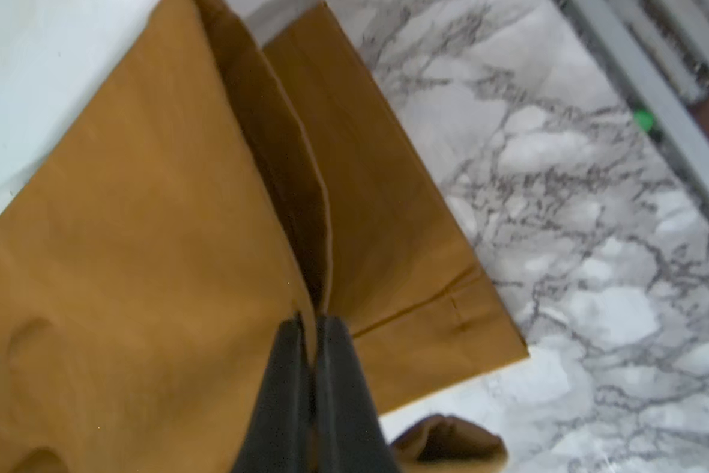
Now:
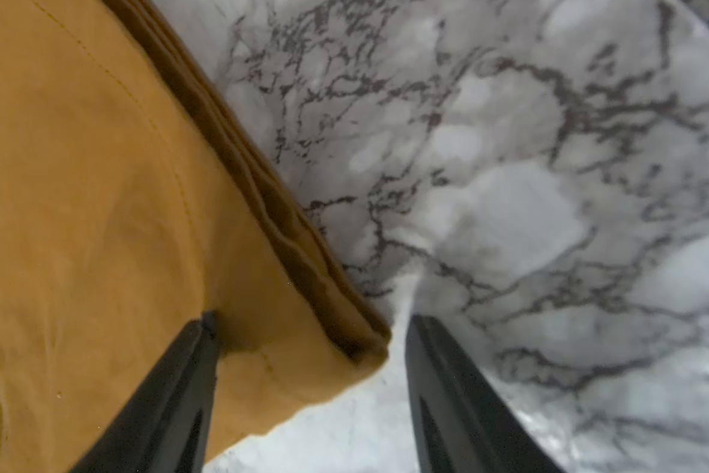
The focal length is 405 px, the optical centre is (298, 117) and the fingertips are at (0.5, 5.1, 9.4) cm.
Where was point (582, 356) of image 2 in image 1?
[644, 393]
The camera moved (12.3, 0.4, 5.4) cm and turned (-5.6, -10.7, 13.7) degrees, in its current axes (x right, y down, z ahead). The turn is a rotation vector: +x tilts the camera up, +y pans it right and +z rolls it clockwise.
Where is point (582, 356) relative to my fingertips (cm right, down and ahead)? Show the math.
Same point in image 1: (644, 393)
Lens distortion: small
Corrected for the turn = (644, 393) rotated by (5.6, 10.7, -13.7) degrees = (840, 280)
Disparity in x = 840 − 582 = 258 px
Pixels from centre = 840 − 298 = 542 px
Depth = (focal length × move right − pixels from centre × move ahead) ÷ disparity = (405 × 12.3 − 542 × 5.4) ÷ 258 = (4981.5 − 2926.8) ÷ 258 = 2054.7 ÷ 258 = 8.0 cm
Right of the camera ≈ 5.6 cm
Down from the camera ≈ 4.4 cm
Offset = (right, down, depth) − fingertips = (5.6, 4.4, 8.0) − (0.5, 5.1, 9.4) = (5.1, -0.7, -1.4) cm
Would closing now pinch that exact spot? no
